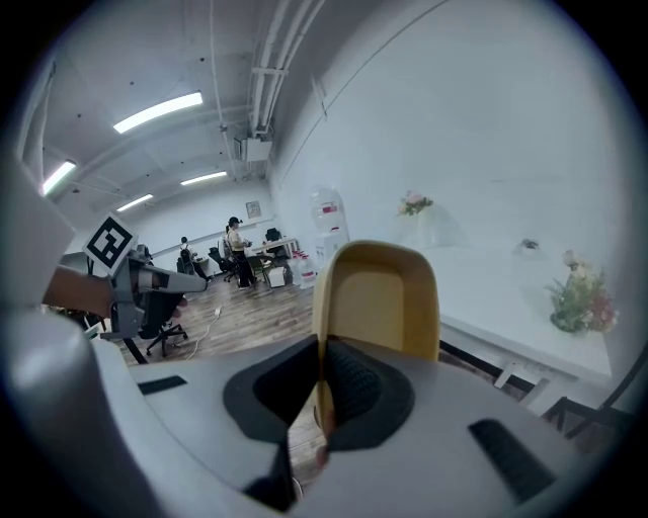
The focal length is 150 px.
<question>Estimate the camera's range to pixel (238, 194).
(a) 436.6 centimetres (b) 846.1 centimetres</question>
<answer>a</answer>
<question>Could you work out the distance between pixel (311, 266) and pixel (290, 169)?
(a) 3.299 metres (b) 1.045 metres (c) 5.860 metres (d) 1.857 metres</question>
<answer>d</answer>
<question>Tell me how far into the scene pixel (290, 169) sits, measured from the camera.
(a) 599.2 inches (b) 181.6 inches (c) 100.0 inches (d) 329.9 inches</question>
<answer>c</answer>
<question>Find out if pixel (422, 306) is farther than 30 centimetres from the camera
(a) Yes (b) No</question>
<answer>b</answer>
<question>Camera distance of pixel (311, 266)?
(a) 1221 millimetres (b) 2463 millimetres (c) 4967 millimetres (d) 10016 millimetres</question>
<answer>b</answer>
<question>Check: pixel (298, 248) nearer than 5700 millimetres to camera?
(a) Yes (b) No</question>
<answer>a</answer>
